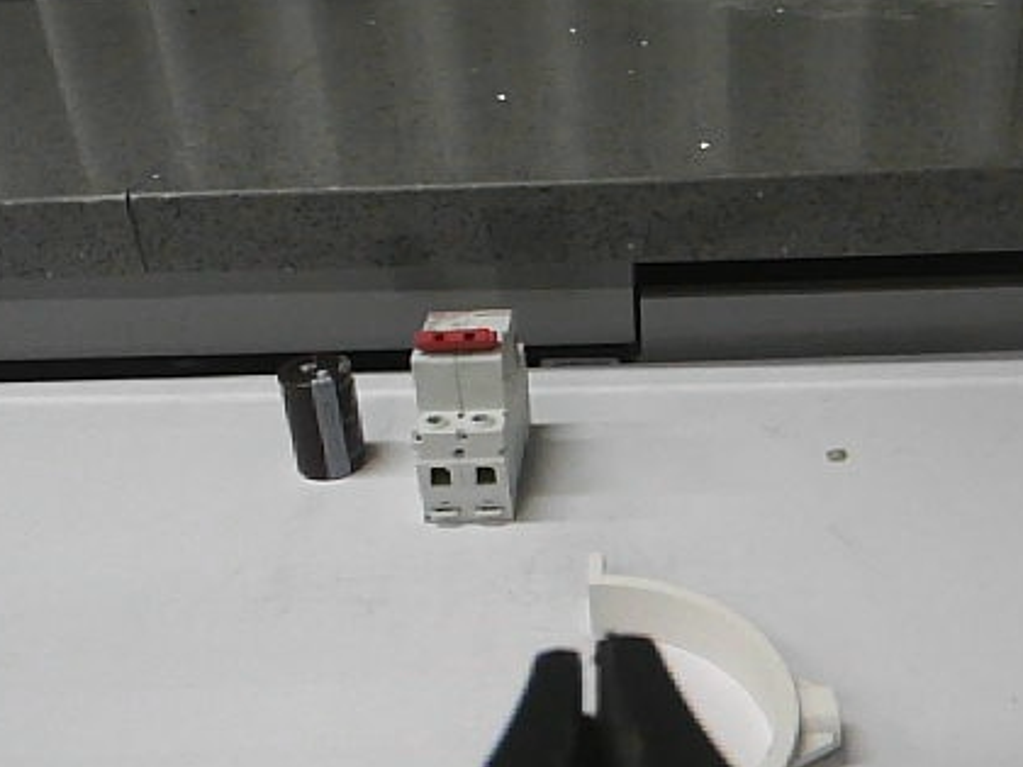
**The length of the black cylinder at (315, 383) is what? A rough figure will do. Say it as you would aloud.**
Five centimetres.

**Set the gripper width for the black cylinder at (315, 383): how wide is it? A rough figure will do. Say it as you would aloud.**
Three centimetres.

